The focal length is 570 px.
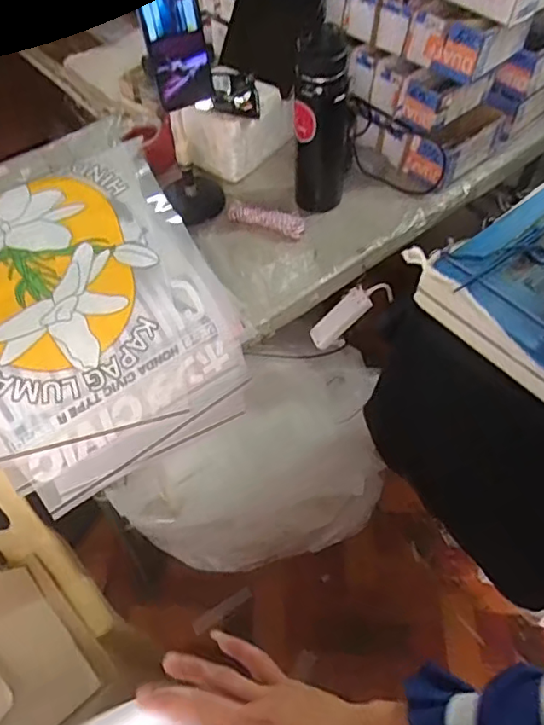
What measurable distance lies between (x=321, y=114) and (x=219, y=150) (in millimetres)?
226

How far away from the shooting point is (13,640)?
33.21 inches

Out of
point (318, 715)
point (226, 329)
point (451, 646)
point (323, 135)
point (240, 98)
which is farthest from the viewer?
point (451, 646)

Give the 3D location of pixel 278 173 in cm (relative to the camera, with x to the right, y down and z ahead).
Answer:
(1.2, -34.7, 105.0)

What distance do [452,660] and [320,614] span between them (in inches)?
12.12

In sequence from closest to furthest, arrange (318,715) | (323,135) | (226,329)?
(318,715) < (226,329) < (323,135)

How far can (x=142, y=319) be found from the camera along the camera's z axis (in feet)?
2.401

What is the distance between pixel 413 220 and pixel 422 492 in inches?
17.70

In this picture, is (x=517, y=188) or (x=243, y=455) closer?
(x=243, y=455)

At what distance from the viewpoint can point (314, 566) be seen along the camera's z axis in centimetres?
137.5

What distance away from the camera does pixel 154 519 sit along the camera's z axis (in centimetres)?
102.8

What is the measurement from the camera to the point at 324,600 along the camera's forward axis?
4.444 ft

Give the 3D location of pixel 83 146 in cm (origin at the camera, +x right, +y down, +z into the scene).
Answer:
(-36.5, -42.0, 111.1)

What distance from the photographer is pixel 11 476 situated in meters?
0.688

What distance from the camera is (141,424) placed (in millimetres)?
756

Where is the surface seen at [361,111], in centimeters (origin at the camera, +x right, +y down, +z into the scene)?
(16.1, -44.9, 102.4)

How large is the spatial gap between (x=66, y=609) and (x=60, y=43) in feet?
4.326

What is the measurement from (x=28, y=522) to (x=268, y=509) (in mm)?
413

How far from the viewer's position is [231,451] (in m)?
1.037

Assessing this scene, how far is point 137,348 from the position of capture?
732mm

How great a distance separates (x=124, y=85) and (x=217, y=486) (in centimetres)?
78.1

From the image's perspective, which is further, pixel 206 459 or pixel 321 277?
pixel 206 459
